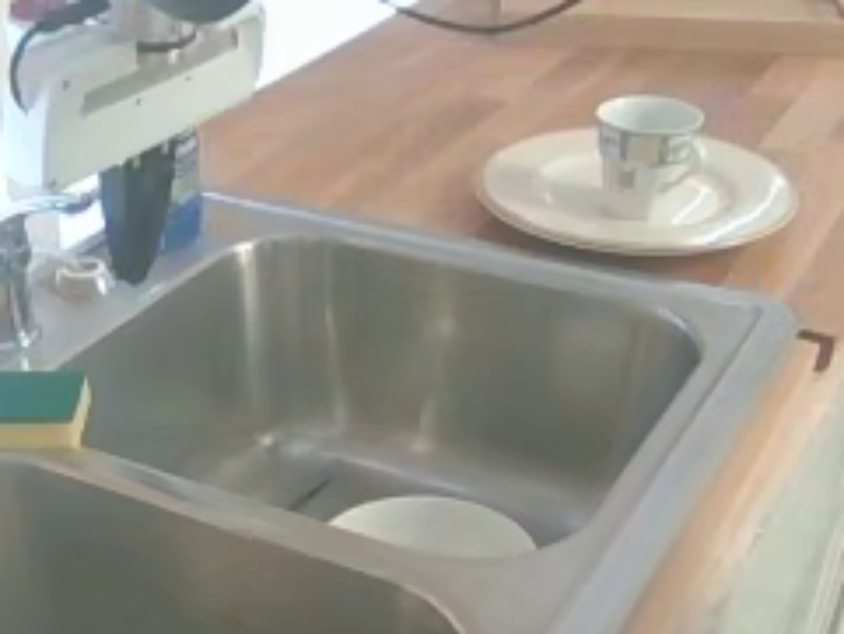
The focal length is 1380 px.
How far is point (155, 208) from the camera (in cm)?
86.6
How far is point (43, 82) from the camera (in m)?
0.730
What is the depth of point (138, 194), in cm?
84.5
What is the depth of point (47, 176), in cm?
75.9
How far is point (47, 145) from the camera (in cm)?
74.7
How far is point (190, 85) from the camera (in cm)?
82.7
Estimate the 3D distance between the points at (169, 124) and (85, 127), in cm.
7.6
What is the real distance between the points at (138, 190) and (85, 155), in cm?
7.1
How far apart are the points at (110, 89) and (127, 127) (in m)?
0.029
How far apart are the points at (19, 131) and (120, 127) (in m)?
0.067
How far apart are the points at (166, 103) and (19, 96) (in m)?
0.110
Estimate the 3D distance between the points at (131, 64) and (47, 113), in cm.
6.7
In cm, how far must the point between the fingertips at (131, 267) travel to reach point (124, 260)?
1.5
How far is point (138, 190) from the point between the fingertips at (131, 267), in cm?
6.5
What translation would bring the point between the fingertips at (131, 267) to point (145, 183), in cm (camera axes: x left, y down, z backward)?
-1.3, -4.4, 4.8
